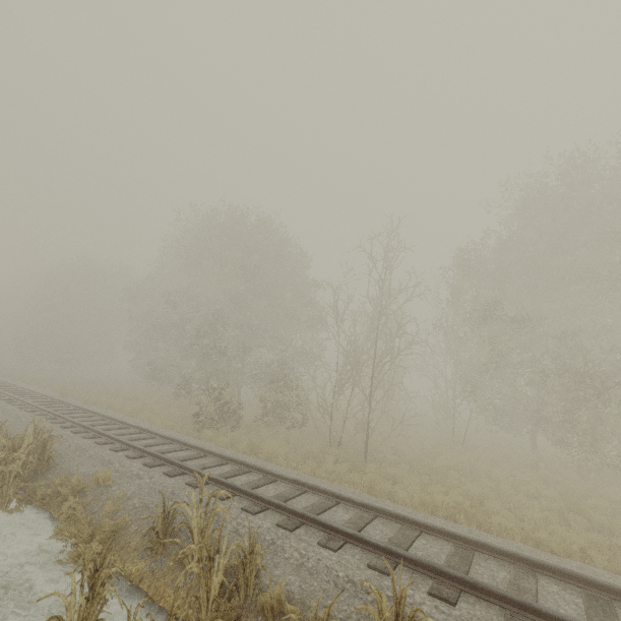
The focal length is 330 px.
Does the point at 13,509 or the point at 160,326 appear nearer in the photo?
the point at 13,509

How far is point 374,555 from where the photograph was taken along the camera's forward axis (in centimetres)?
583

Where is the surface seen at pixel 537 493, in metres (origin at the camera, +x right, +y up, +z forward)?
(7.96, -6.45, 11.39)

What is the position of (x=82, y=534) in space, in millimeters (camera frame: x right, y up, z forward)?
(-4640, -4560, 6598)

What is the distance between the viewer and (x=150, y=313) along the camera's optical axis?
3226 centimetres

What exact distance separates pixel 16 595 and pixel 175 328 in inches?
865

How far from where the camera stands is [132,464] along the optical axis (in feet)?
30.4

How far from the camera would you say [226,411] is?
54.1ft

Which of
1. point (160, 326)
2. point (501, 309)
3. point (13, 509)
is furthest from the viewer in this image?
point (160, 326)

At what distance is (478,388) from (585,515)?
29.2 ft

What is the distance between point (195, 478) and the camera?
8.70 metres

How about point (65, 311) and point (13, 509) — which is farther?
point (65, 311)

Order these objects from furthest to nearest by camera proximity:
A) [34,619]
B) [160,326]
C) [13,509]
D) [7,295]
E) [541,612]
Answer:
[7,295] → [160,326] → [13,509] → [34,619] → [541,612]

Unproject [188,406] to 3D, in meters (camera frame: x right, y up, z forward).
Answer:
(-8.15, -6.40, 21.66)

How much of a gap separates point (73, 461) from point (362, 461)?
9584mm

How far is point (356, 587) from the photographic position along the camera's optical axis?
16.5ft

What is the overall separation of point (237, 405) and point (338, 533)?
11689 mm

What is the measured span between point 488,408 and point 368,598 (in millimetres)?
18752

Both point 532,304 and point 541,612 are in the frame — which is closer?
point 541,612
